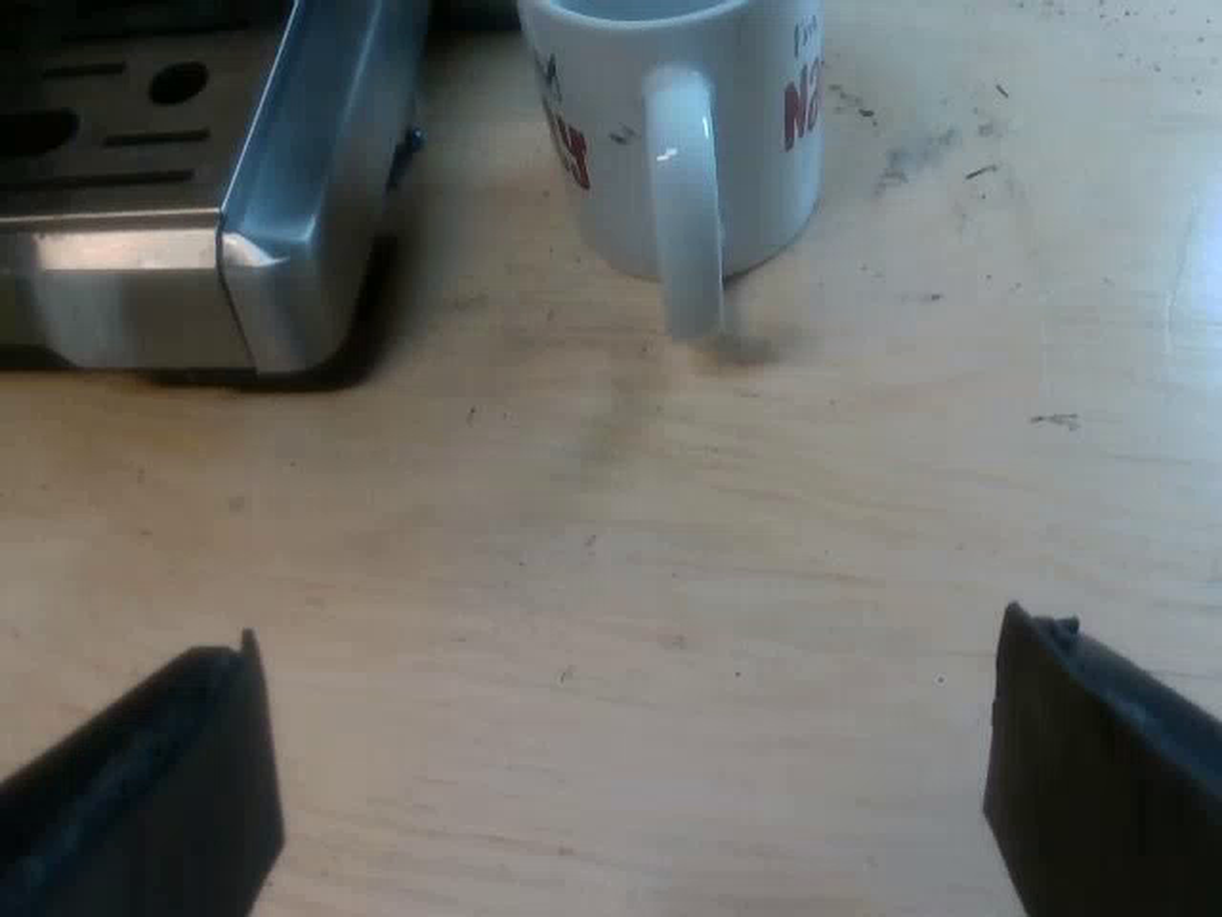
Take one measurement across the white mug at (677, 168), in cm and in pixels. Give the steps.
Physical span ≈ 7.8 cm
Edge pixels: (564, 168), (821, 168)
Span in pixels = 821 − 564 = 257 px
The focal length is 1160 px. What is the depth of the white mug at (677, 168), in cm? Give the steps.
Depth = focal length × physical span / span in pixels = 1160 × 7.8 / 257 = 35.2 cm
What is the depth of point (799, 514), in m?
0.312
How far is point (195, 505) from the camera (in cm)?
34.4
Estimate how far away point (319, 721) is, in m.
0.303
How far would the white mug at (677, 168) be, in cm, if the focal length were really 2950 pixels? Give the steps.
Depth = focal length × physical span / span in pixels = 2950 × 7.8 / 257 = 89.5 cm
